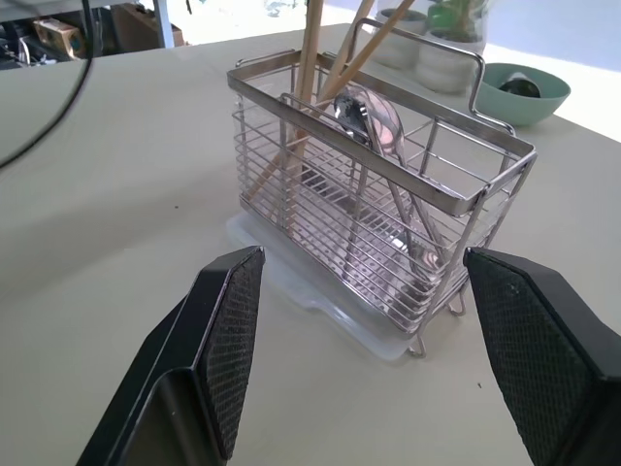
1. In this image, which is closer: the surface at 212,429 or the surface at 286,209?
the surface at 212,429
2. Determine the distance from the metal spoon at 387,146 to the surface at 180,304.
18.4 centimetres
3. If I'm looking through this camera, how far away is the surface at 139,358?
6.1 centimetres
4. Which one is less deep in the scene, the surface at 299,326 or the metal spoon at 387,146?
the metal spoon at 387,146
